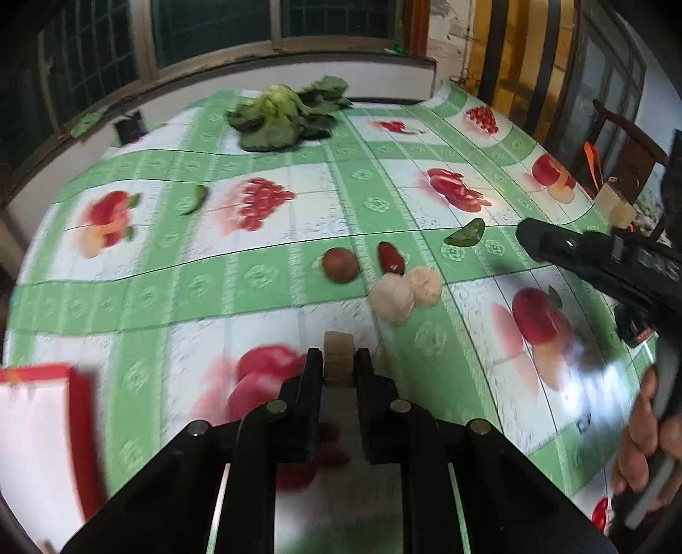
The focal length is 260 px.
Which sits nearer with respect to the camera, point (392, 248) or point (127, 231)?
point (392, 248)

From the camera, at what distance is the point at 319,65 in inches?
33.65

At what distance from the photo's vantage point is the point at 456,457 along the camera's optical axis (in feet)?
0.209

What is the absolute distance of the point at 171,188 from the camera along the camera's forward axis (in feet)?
0.817

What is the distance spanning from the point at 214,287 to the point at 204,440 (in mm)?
137

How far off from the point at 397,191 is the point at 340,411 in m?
0.211

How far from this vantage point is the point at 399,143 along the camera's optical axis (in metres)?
0.332

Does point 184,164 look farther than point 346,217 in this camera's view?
Yes

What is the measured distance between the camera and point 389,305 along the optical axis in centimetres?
14.5

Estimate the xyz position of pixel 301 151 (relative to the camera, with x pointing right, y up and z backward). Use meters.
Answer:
(-0.048, 0.178, -0.308)

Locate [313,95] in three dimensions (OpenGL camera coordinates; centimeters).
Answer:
(-3.9, 31.4, -34.4)

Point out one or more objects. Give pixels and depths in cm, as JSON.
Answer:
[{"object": "tan cut chunk", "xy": [339, 356], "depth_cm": 11.4}, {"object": "round brown fruit", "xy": [340, 264], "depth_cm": 16.6}, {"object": "red date", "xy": [391, 258], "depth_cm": 17.9}]

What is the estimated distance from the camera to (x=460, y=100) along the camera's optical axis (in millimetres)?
398

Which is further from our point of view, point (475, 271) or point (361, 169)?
point (361, 169)

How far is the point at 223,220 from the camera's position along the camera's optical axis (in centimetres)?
22.3

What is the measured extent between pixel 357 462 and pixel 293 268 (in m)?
0.135

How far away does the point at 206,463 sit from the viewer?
0.183 ft

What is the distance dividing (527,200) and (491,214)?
9.6 centimetres
